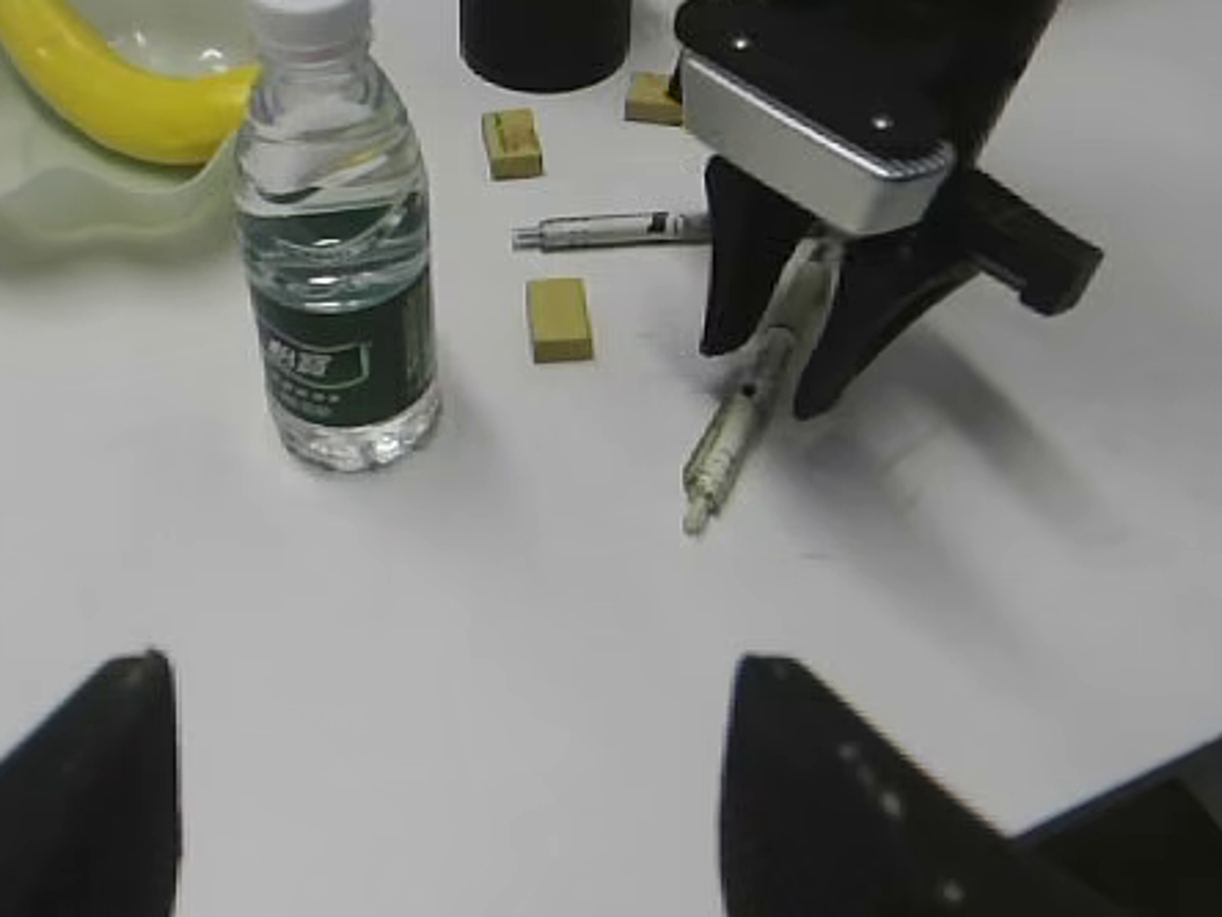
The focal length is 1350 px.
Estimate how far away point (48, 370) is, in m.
0.49
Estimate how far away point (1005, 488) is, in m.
0.44
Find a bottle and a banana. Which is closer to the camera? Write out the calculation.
Bottle: at (334, 177), depth ≈ 36.6 cm
Banana: at (155, 119), depth ≈ 54.8 cm
Compare the depths: 36.6 < 54.8
Answer: bottle
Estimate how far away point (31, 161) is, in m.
0.58
